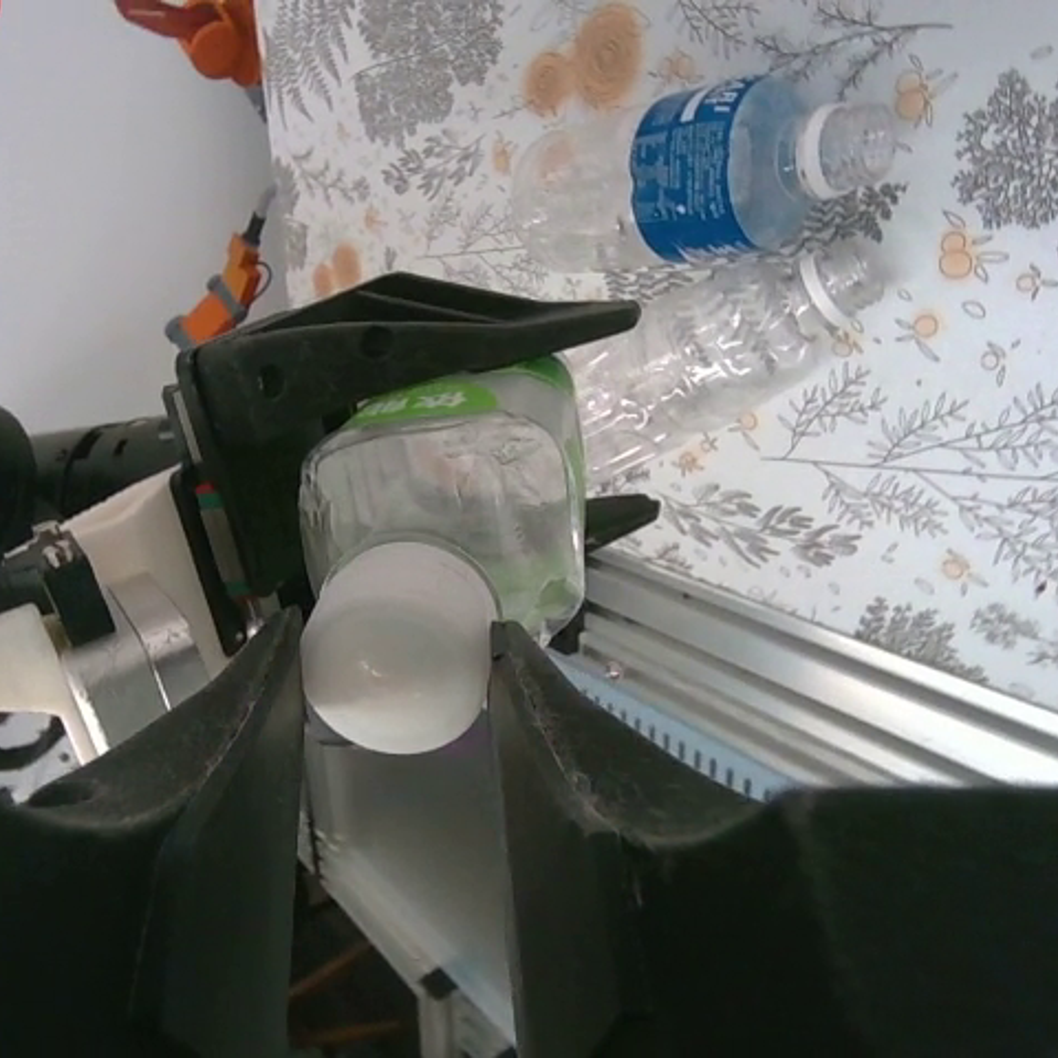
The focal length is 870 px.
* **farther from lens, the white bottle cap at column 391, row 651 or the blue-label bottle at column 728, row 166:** blue-label bottle
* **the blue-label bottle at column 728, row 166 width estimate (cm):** 6.1
